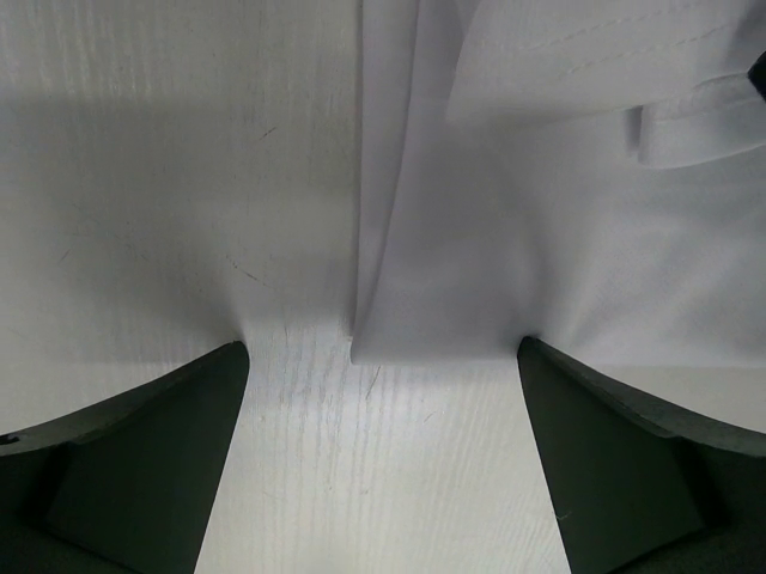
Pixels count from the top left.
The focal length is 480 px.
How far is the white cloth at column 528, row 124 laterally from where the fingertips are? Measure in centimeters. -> 4.0 cm right.
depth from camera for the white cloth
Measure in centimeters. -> Approximately 11.8 cm.
